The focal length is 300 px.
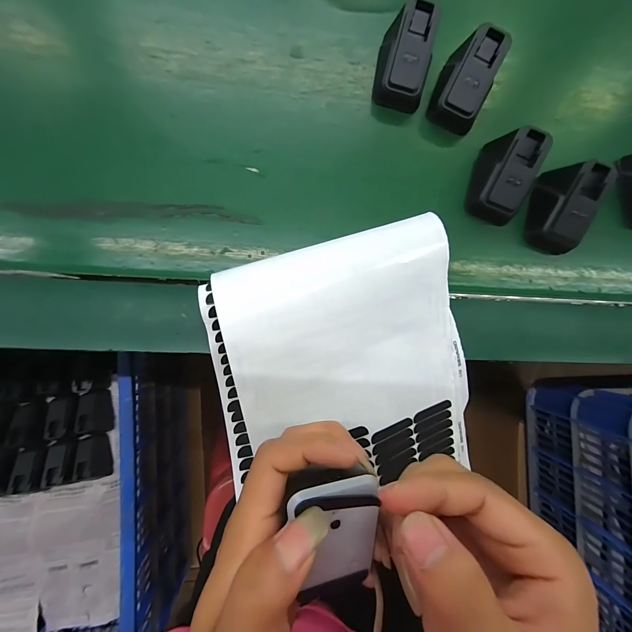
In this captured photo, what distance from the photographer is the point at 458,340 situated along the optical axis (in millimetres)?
247

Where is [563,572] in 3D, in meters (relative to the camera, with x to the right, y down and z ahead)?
(0.097, 0.100, 0.119)

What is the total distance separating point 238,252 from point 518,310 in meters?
0.241

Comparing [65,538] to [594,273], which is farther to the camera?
[65,538]

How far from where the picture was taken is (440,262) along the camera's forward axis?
221 mm

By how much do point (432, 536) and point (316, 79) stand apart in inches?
12.82

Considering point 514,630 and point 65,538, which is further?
point 65,538

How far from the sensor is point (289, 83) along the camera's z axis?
10.22 inches

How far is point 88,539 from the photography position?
487 millimetres

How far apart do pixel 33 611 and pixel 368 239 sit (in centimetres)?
73.9

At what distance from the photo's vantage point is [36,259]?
229mm

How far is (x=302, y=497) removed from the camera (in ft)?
0.436

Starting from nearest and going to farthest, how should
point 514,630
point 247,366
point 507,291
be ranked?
point 514,630 → point 247,366 → point 507,291

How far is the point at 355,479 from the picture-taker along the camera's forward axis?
0.455 feet

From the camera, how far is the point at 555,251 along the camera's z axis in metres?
0.271

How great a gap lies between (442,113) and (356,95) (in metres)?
0.076

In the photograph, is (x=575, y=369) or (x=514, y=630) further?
(x=575, y=369)

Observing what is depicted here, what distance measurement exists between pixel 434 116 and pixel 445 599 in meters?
0.324

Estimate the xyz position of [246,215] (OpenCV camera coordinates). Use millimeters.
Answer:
(-56, -81, 243)

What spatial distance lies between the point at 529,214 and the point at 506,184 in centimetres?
4.9

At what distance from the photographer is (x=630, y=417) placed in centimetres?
42.6

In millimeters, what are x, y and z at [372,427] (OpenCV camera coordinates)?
(42, 82, 225)

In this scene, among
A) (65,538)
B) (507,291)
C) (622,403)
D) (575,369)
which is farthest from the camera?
(575,369)
